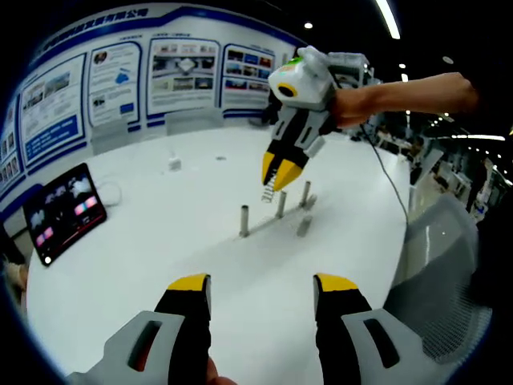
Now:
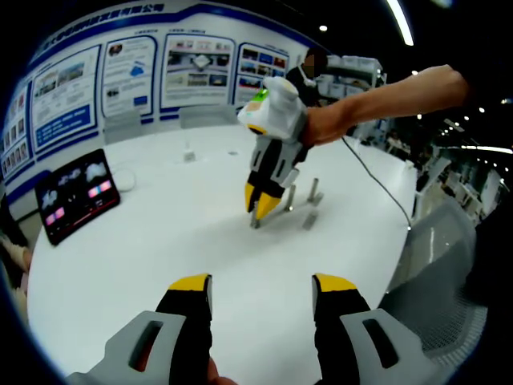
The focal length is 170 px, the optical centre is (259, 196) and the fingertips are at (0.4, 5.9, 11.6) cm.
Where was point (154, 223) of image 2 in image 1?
[141, 238]
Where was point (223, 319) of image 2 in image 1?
[222, 327]
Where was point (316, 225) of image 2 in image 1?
[311, 230]
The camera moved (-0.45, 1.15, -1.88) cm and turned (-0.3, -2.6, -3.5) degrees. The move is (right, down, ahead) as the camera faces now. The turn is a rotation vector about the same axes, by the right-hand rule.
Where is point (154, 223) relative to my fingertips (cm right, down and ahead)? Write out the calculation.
In image 1: (141, 238)
Lens distortion: too large to triangulate
Estimated depth ≈ 26.7 cm
Right of the camera ≈ -19.2 cm
Down from the camera ≈ 4.9 cm
Offset = (right, down, depth) - fingertips = (-19.2, 4.9, 26.7) - (0.4, 5.9, 11.6) = (-19.6, -1.0, 15.1) cm
Between the fingers? no
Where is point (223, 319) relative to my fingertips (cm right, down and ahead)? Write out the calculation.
In image 1: (222, 327)
Lens distortion: too large to triangulate
Estimated depth ≈ 15.5 cm
Right of the camera ≈ -4.1 cm
Down from the camera ≈ 14.1 cm
Offset = (right, down, depth) - fingertips = (-4.1, 14.1, 15.5) - (0.4, 5.9, 11.6) = (-4.5, 8.2, 3.9) cm
Between the fingers? no
